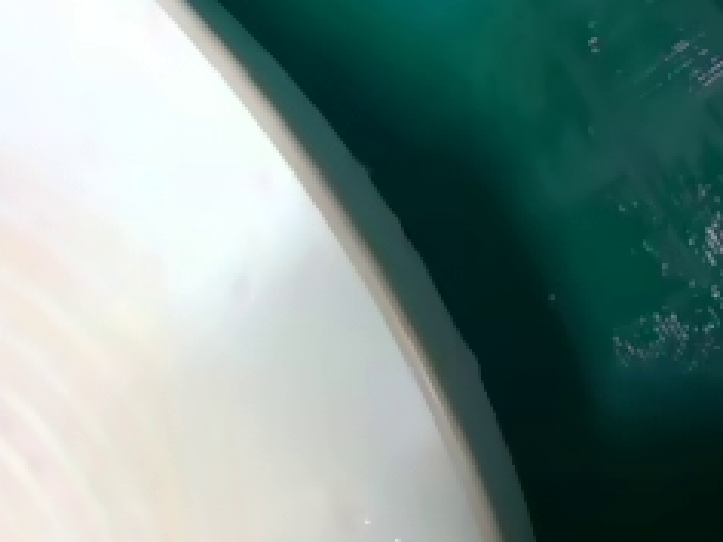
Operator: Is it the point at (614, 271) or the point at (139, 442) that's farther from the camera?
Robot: The point at (139, 442)
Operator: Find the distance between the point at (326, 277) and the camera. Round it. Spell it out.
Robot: Nine centimetres
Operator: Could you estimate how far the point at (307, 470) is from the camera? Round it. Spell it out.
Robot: Ten centimetres
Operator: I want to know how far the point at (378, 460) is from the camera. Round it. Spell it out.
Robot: Ten centimetres
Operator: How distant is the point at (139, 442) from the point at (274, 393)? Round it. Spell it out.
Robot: Two centimetres
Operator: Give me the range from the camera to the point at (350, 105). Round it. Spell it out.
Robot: Nine centimetres
